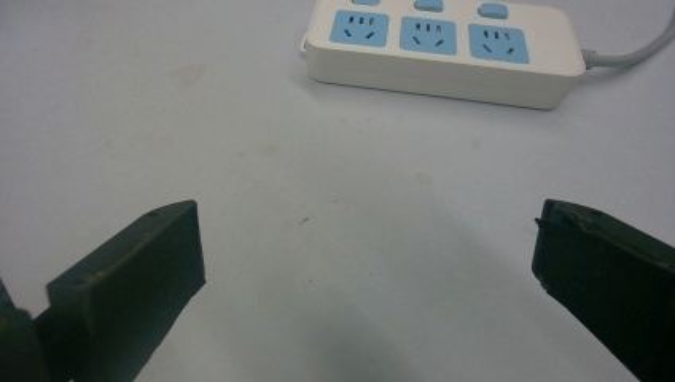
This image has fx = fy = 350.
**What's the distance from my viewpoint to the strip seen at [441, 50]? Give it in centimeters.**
20 centimeters

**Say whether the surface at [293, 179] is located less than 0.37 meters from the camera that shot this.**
yes

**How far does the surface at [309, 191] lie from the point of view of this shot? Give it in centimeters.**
19 centimeters

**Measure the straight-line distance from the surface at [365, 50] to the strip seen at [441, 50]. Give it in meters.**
0.05 meters

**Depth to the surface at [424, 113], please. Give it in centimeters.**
22 centimeters

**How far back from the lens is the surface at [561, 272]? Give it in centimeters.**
8 centimeters

